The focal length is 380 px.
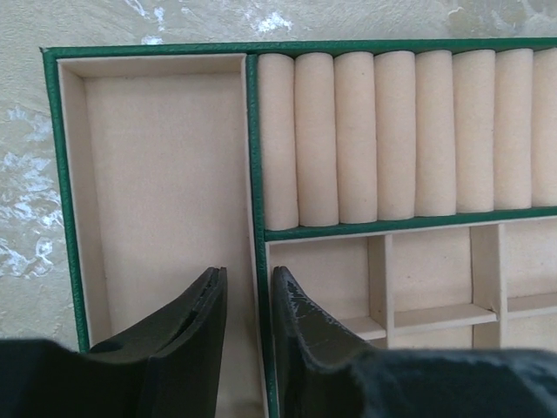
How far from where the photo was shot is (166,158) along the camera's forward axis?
148mm

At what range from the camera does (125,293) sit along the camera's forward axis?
0.493 feet

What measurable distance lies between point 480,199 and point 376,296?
0.057m

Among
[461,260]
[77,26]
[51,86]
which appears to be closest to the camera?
[51,86]

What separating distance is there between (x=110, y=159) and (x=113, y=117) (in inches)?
0.65

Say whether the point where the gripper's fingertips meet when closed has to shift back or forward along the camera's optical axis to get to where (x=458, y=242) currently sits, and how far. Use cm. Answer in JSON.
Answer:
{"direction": "forward", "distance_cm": 2.3}

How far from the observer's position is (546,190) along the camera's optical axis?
0.504ft

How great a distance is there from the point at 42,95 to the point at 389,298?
0.511ft

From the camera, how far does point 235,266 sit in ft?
0.513

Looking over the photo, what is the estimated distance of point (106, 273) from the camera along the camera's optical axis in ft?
0.488

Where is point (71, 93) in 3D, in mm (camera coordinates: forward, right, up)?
(128, -72, 40)

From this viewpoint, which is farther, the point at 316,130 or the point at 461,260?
the point at 461,260

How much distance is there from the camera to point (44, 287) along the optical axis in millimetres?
145

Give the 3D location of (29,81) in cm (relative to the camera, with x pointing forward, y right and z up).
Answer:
(13.8, -9.5, 4.8)

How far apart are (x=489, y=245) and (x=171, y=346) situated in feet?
0.464

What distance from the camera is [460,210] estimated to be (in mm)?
150

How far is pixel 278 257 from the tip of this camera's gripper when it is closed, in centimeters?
1.7

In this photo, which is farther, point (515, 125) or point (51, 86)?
point (515, 125)

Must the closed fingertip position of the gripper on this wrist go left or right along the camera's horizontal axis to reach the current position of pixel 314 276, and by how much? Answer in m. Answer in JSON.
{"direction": "right", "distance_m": 0.027}

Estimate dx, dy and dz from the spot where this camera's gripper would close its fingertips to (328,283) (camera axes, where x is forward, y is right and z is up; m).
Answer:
(0.015, 0.033, -0.006)

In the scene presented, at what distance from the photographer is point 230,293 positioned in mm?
157

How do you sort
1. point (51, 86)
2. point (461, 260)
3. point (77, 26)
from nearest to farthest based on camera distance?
1. point (51, 86)
2. point (77, 26)
3. point (461, 260)

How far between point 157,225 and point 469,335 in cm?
14.7

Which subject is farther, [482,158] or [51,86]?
[482,158]

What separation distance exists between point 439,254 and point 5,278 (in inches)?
7.18

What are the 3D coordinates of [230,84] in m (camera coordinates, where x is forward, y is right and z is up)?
(0.149, -0.020, 0.050)

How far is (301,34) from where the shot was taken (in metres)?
0.152
